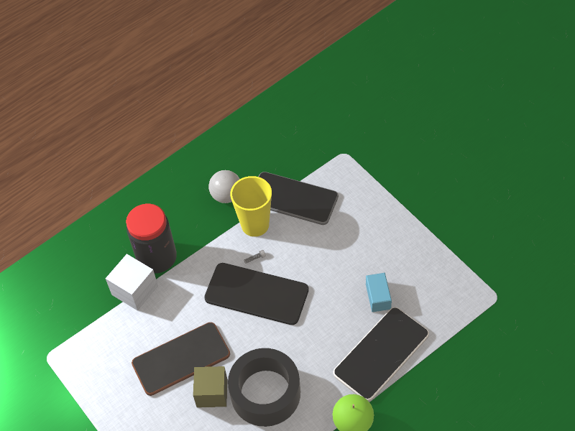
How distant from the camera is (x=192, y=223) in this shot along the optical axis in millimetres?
1765

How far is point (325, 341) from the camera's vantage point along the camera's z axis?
5.347 feet

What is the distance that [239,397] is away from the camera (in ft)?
5.028

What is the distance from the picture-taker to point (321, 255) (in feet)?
5.634

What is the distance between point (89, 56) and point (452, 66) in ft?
5.028

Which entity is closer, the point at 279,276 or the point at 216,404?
the point at 216,404

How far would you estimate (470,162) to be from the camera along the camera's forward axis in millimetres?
1809

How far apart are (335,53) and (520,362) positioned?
0.705 m

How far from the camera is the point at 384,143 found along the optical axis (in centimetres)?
184.1

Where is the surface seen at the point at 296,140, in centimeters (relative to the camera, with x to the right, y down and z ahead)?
(1.6, -13.5, 185.4)

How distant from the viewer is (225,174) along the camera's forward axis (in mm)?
1749

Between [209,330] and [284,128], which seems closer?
[209,330]

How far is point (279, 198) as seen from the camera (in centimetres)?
177.4

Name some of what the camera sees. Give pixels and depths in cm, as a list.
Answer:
- phone (256, 293): 167.4 cm
- cup (251, 198): 173.3 cm

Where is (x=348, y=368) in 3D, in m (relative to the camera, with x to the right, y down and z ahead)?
(0.094, 0.238, 1.593)

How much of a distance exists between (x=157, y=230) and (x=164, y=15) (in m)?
1.744

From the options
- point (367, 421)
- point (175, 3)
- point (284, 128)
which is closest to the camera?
point (367, 421)

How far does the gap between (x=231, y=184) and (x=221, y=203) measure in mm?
55
